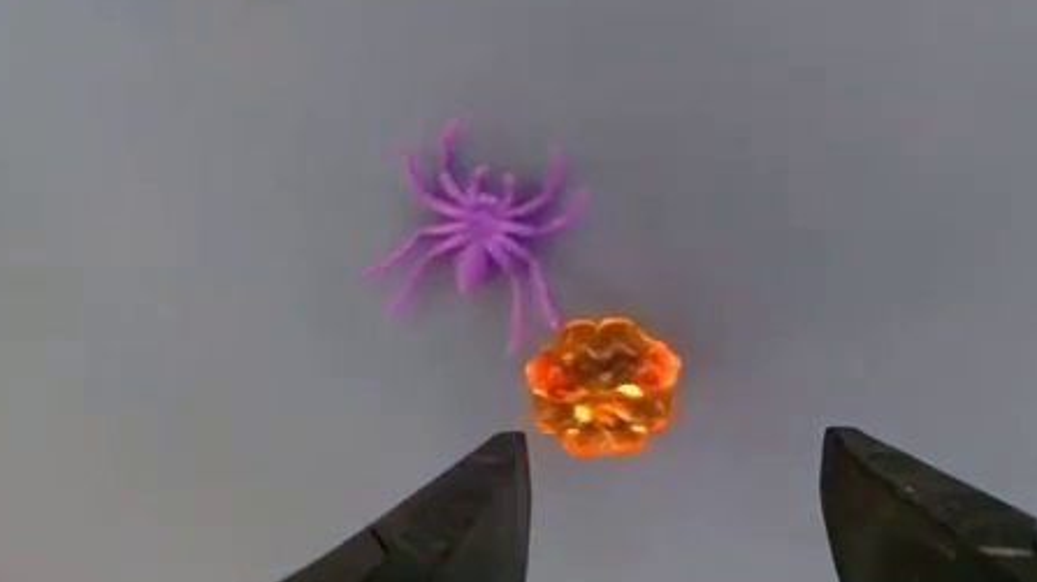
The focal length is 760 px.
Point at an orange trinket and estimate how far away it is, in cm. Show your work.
Pixel: (604, 386)
Edge pixels: (527, 387), (676, 387)
Size in pixels = 676 - 527 = 149 px
Physical size ≈ 2.3 cm
Depth = focal length · physical size / size in pixels = 760 · 2.3 / 149 = 11.7 cm
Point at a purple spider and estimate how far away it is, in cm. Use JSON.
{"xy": [479, 228], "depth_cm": 11.3}
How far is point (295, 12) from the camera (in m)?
0.100
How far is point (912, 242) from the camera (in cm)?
11.5
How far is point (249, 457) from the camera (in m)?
0.130
